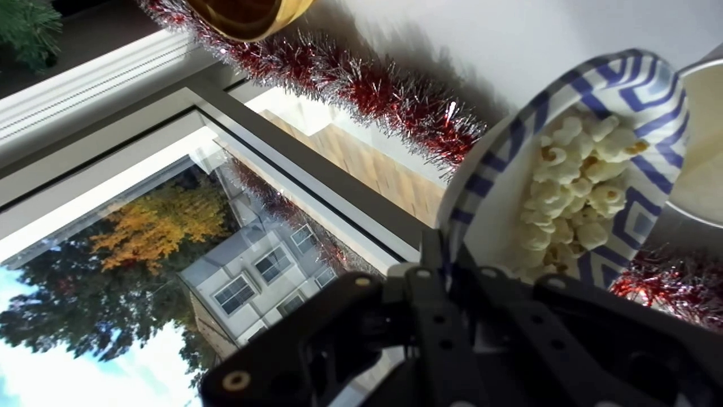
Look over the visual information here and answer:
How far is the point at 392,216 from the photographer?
639mm

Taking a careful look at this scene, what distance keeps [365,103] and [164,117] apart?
622mm

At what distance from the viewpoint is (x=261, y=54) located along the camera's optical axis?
1.957 ft

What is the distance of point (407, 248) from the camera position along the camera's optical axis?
0.61m

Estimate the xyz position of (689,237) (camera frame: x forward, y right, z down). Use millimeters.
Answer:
(346, 271, 27)

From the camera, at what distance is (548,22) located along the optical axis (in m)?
0.33

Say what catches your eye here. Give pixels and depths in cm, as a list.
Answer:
- blue plate (649, 112): 16.5 cm

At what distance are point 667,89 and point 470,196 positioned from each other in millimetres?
91

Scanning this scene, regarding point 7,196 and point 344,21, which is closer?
point 344,21

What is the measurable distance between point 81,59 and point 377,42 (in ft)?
2.06

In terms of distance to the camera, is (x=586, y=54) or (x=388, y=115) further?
(x=388, y=115)

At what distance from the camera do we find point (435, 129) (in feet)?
1.44

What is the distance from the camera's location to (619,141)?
175 millimetres

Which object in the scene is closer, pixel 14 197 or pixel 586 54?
pixel 586 54

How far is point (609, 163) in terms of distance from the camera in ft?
0.60

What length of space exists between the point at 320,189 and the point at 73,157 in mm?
536

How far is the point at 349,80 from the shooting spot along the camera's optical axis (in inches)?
19.42

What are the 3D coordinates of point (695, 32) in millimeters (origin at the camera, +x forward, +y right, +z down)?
(262, 209, -109)
